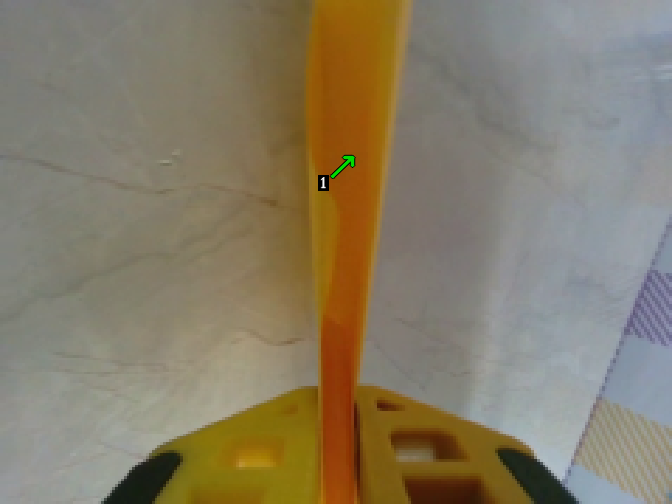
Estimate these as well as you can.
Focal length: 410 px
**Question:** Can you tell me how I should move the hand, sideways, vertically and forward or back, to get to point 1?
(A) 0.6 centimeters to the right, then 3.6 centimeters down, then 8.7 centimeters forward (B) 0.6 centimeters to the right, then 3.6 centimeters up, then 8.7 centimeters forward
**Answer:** (B) 0.6 centimeters to the right, then 3.6 centimeters up, then 8.7 centimeters forward

